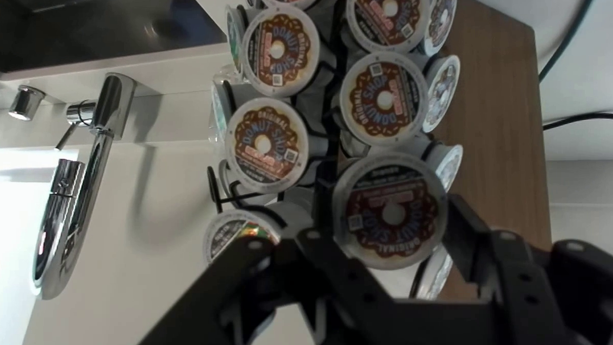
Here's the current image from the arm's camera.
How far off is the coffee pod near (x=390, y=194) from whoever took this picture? roughly 15.6 cm
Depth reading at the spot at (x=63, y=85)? roughly 76.8 cm
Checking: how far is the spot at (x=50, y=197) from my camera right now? roughly 46.1 cm
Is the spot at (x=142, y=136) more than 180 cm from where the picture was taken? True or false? false
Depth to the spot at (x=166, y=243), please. roughly 67.6 cm
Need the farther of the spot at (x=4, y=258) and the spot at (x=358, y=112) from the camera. the spot at (x=4, y=258)
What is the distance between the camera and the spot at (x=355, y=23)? roughly 19.1 cm
